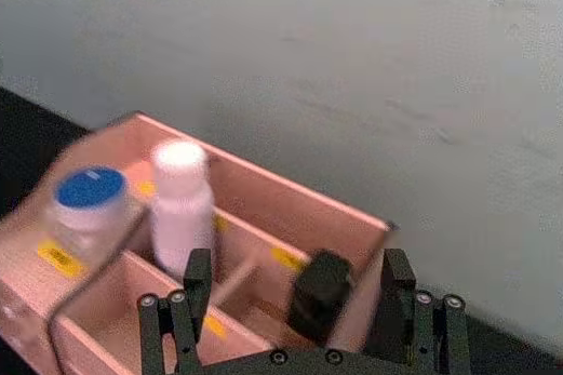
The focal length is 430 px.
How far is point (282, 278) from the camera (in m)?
0.316
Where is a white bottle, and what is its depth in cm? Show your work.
Location: (183, 205)
Opposite edges: (151, 210), (213, 210)
Size in the image = 213 - 151 = 62 px
True size ≈ 4.2 cm
Distance = focal length × true size / size in the image = 430 × 4.2 / 62 = 29.1 cm
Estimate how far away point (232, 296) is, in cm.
30.7
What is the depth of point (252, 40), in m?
0.432
